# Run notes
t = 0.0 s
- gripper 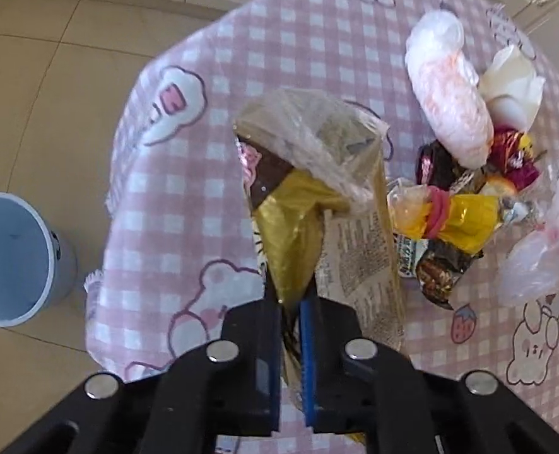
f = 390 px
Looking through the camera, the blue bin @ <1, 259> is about seventy-four centimetres away.
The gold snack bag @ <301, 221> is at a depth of ten centimetres.
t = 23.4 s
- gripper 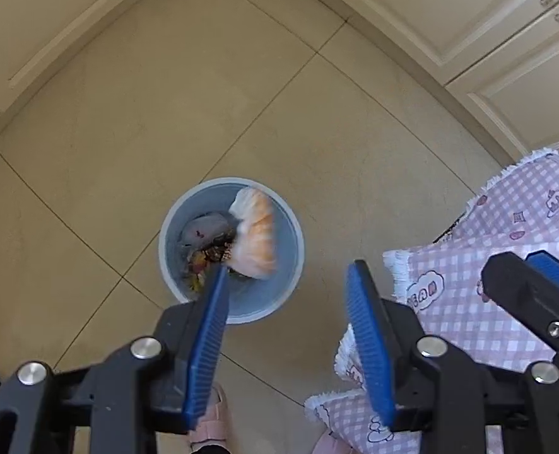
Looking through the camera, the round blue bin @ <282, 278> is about seventy centimetres away.
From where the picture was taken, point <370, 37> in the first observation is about twenty-nine centimetres away.
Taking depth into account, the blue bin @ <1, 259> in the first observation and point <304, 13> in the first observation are eighty-six centimetres apart.
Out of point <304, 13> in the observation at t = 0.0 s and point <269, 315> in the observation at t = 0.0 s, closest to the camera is point <269, 315> in the observation at t = 0.0 s.
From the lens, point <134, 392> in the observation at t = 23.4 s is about seven centimetres away.
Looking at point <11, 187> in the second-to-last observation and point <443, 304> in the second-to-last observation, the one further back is point <11, 187> in the second-to-last observation.
